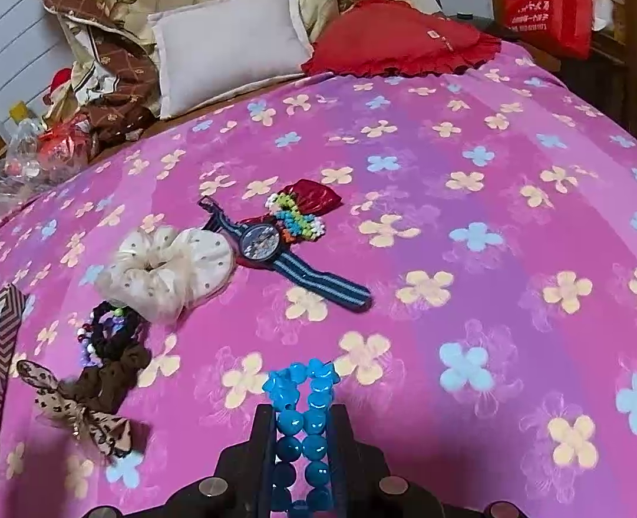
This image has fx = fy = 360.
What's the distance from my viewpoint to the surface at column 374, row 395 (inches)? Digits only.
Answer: 8.5
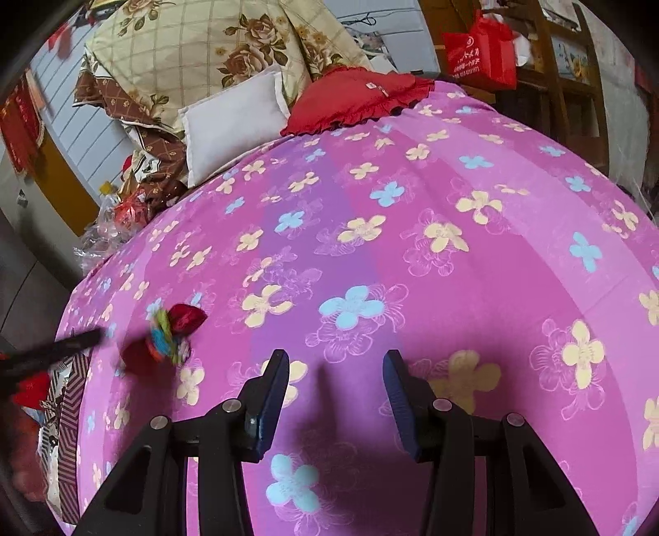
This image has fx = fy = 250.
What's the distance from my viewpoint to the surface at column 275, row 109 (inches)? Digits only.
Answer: 25.7
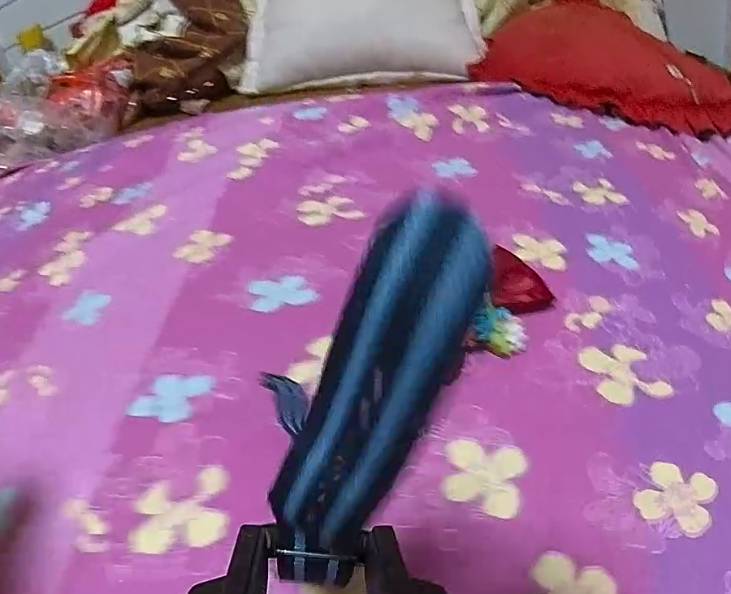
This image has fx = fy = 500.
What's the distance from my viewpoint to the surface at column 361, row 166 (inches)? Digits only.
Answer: 17.0
